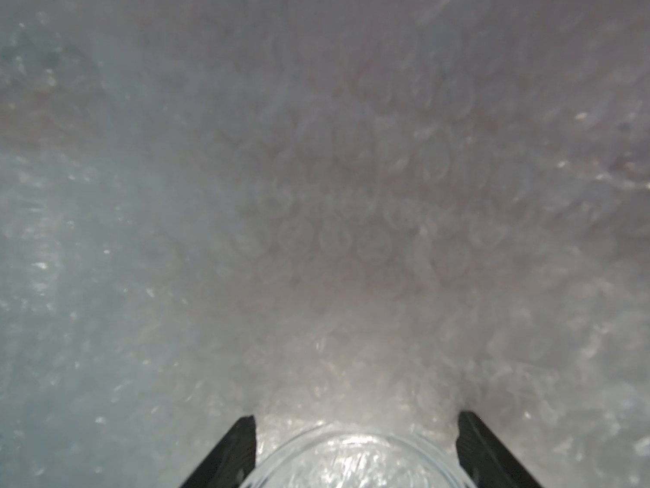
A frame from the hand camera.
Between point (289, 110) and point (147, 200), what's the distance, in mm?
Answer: They're about 63 millimeters apart.
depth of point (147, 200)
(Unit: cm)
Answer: Roughly 11.5 centimeters from the viewpoint.
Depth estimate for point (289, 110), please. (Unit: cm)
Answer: 9.4 centimeters or so.
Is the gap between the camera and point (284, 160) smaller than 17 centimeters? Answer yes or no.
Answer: Yes.
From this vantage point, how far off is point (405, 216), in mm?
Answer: Depth: 91 millimeters.
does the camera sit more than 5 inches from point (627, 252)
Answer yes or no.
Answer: No.
